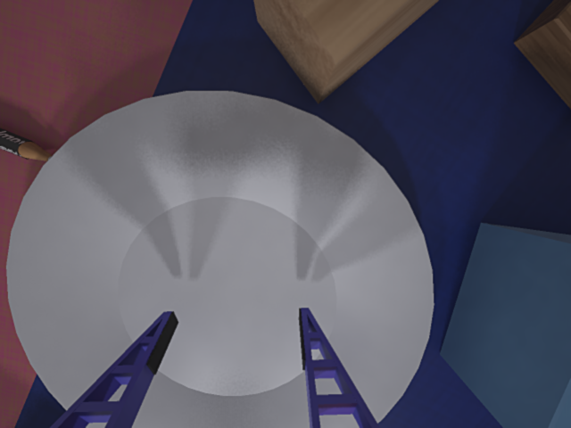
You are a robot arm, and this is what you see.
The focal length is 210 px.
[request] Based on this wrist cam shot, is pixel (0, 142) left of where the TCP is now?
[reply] Yep
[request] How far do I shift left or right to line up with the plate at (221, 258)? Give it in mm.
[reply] Left by 11 millimetres
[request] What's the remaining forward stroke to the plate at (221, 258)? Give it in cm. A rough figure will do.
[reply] Roughly 2 centimetres
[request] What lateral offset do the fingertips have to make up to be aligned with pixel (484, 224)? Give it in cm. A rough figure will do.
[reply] Right by 14 centimetres
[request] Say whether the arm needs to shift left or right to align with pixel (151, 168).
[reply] Left
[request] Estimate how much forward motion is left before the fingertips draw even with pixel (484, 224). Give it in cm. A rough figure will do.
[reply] Roughly 3 centimetres
